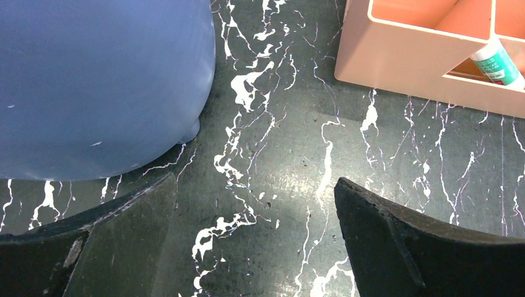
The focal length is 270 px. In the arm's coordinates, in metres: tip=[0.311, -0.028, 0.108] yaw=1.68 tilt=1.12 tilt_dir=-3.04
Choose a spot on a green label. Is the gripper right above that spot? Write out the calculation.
Green label: at (498, 68)
Where the gripper would land: (255, 197)
Gap right in the image ≈ 0.195 m
Gap up in the image ≈ 0.097 m
Image right, in the arm's axes = (cos(yaw), sin(yaw)) = (cos(1.68), sin(1.68)) = (-0.109, 0.994)
Image up, in the arm's axes = (-sin(yaw), cos(yaw)) = (-0.994, -0.109)
Move = gap right × image right + gap up × image up = 0.195 × (-0.109, 0.994) + 0.097 × (-0.994, -0.109) = (-0.118, 0.183) m
New position = tip + move = (0.311, -0.028) + (-0.118, 0.183) = (0.193, 0.155) m
Distance to move = √((-0.118)² + 0.183²) = 0.218 m
Lined up (within 0.02 m)? 0.218 ≥ 0.02, so no
